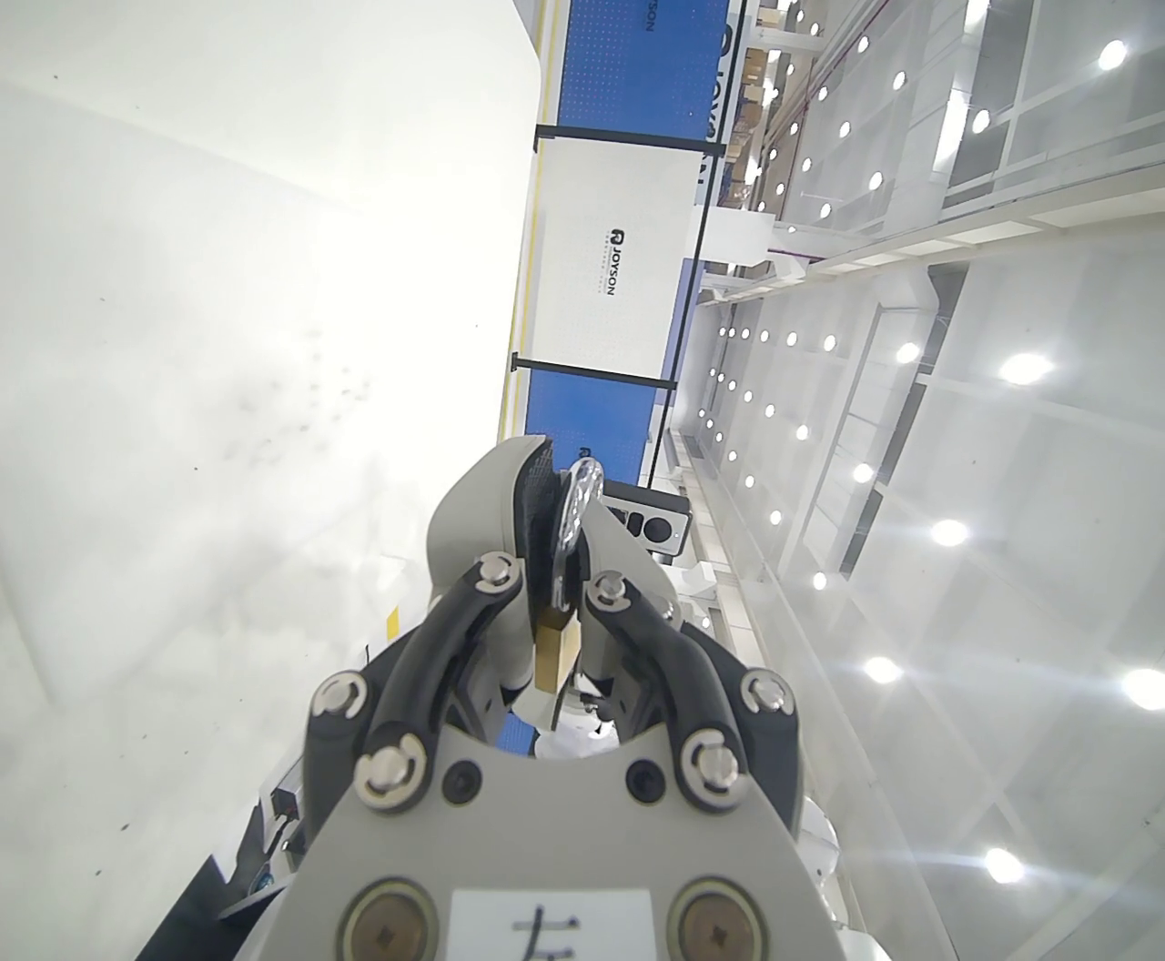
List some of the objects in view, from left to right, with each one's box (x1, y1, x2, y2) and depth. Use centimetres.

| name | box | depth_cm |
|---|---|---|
| blue barrier panel | [525, 370, 655, 485] | 317.3 |
| white barrier panel | [531, 139, 701, 378] | 265.8 |
| blue barrier panel | [558, 0, 727, 140] | 233.7 |
| ceiling light | [864, 656, 904, 684] | 684.0 |
| ceiling light | [931, 519, 969, 547] | 628.7 |
| ceiling light | [984, 847, 1026, 885] | 456.1 |
| ceiling light | [999, 353, 1053, 386] | 553.8 |

